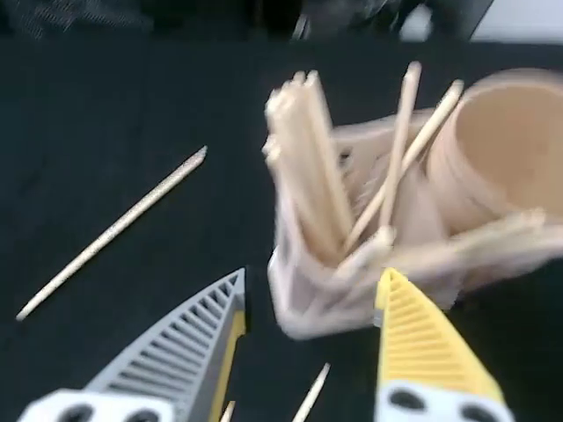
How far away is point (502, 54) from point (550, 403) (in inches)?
12.58

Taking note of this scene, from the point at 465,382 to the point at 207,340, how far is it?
0.181 feet

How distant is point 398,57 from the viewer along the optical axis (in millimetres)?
401

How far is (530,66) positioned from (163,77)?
1.189 feet

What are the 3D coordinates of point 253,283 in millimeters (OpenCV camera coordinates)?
(-14, 61, 311)

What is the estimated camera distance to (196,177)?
0.345 meters

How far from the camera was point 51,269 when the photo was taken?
313 mm

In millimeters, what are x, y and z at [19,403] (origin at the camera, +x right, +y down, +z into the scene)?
(-177, 139, 280)

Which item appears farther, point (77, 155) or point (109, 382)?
point (77, 155)

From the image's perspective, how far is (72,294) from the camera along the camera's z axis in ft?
1.006

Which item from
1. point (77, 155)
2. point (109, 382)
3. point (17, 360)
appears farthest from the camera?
point (77, 155)

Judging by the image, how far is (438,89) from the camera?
0.386 metres

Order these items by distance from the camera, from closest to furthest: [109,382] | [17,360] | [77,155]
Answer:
1. [109,382]
2. [17,360]
3. [77,155]

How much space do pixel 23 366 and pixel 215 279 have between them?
0.149m

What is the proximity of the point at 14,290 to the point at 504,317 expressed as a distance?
0.375 m

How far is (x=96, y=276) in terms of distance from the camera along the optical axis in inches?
12.27

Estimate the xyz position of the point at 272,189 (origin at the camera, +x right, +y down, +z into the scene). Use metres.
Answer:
(0.000, -0.014, 0.342)

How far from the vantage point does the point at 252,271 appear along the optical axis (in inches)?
12.39

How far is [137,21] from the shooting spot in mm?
411

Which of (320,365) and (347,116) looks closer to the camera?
(320,365)

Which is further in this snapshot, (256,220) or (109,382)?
(256,220)

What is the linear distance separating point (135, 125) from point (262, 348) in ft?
0.735

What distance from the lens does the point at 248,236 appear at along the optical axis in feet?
1.066
